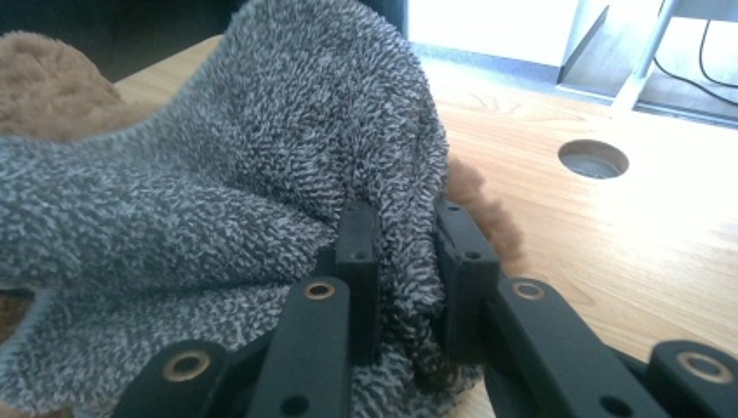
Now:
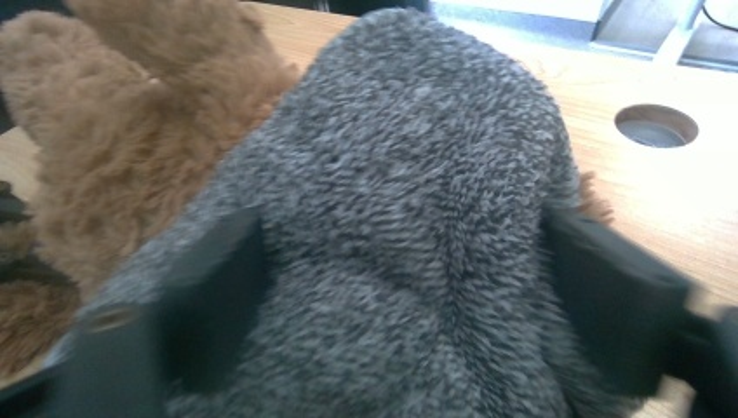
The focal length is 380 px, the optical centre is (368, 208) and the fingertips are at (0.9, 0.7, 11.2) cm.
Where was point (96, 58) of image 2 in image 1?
[76, 78]
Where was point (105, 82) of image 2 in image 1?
[82, 101]
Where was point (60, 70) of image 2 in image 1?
[39, 88]
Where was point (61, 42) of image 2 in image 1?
[44, 62]
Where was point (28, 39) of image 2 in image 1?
[12, 57]
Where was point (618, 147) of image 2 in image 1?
[560, 176]
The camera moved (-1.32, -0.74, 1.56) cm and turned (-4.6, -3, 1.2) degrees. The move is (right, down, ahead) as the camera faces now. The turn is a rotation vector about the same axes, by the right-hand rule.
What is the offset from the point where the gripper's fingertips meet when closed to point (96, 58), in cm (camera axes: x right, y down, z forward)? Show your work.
Match in image 1: (76, 78)
Lens distortion: small
Corrected for the turn = (76, 78) rotated by (4.6, 3, -1.2) degrees = (95, 55)
Parallax in y = 55 - 58 = -3 px, too small to triangulate
Estimated depth ~ 19.1 cm
Right of the camera = (x - centre x) * depth / focal length = (96 - 368) * 19.1 / 380 = -13.7 cm
Down from the camera = (y - centre y) * depth / focal length = (58 - 208) * 19.1 / 380 = -7.5 cm
Offset = (right, down, depth) - fingertips = (-13.7, -7.5, 19.1) - (0.9, 0.7, 11.2) = (-14.6, -8.2, 7.9) cm
Between the fingers? no
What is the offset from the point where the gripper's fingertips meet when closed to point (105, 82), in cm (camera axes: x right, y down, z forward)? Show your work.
Match in image 1: (82, 101)
Lens distortion: small
Corrected for the turn = (82, 101) rotated by (4.6, 3, -1.2) degrees = (103, 78)
Parallax in y = 78 - 82 = -4 px, too small to triangulate
Estimated depth ~ 18.0 cm
Right of the camera = (x - centre x) * depth / focal length = (105 - 368) * 18.0 / 380 = -12.5 cm
Down from the camera = (y - centre y) * depth / focal length = (82 - 208) * 18.0 / 380 = -6.0 cm
Offset = (right, down, depth) - fingertips = (-12.5, -6.0, 18.0) - (0.9, 0.7, 11.2) = (-13.4, -6.7, 6.8) cm
Between the fingers? no
